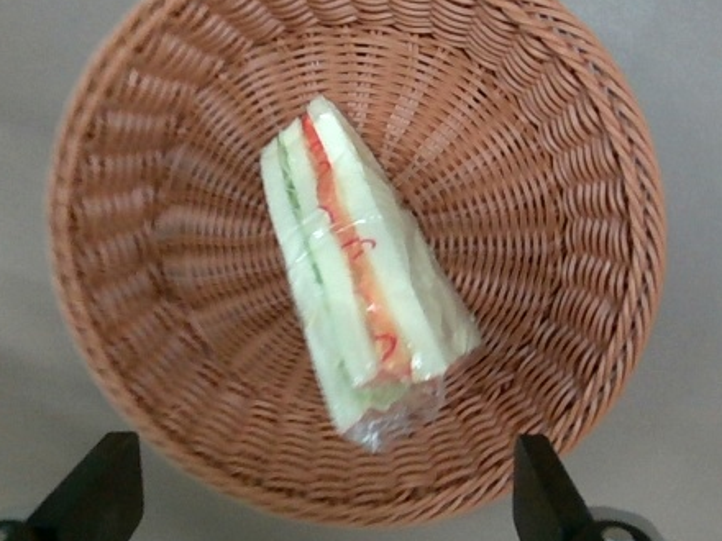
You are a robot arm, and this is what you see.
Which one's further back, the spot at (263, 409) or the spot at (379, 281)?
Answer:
The spot at (263, 409)
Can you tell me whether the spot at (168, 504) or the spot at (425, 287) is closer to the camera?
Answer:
The spot at (425, 287)
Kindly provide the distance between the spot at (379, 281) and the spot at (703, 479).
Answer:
10.2 inches
